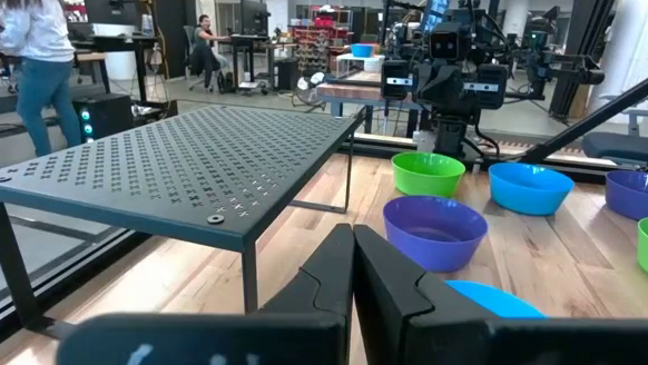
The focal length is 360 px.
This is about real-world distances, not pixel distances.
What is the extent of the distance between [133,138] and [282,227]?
0.211m

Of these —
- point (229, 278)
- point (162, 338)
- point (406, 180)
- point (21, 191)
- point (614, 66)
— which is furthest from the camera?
point (614, 66)

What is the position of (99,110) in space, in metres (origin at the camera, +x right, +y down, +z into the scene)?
(-1.736, -0.556, 2.771)

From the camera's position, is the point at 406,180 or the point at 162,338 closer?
the point at 162,338

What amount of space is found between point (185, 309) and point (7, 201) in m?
0.165

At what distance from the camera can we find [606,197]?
583mm

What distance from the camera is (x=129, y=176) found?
0.277 metres

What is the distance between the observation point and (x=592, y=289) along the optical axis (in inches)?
15.22

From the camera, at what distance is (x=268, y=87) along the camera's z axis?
416.1 cm

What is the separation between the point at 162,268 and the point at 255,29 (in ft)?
13.586

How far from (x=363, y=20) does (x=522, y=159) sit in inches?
141.61

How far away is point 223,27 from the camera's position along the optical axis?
414.9cm

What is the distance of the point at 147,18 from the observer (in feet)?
11.460

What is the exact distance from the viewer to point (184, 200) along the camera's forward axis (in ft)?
0.798

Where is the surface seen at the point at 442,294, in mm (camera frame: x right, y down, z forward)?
(21, 20, 65)

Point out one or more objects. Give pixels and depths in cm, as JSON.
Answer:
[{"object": "purple bowl", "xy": [433, 228], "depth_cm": 48.2}]

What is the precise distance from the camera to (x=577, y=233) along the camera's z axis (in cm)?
49.8

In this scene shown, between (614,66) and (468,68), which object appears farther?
(614,66)
